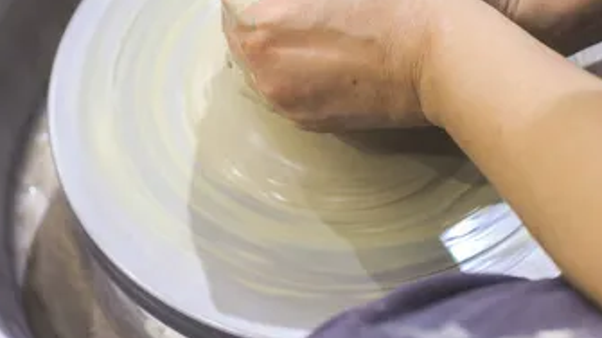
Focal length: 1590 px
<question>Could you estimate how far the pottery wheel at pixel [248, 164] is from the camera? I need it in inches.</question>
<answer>33.9in</answer>
